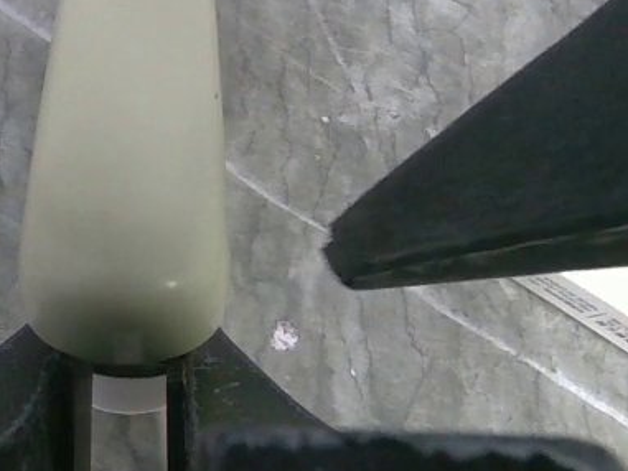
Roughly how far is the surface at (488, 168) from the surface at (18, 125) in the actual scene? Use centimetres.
11.3 centimetres
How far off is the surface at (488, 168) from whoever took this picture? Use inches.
3.6 inches
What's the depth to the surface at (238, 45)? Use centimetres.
17.9 centimetres
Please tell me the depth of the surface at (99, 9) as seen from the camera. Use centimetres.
11.3 centimetres
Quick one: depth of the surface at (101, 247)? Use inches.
3.4 inches
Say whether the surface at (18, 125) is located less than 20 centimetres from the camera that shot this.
Yes
